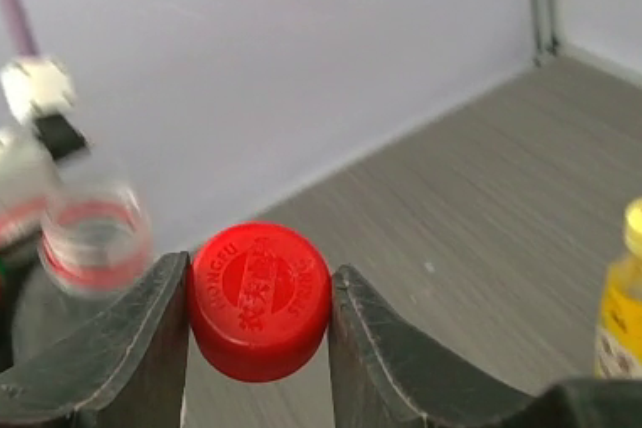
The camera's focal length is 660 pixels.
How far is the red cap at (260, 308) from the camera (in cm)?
13.4
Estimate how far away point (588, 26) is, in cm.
85.9
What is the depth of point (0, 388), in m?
0.077
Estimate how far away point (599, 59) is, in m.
0.845
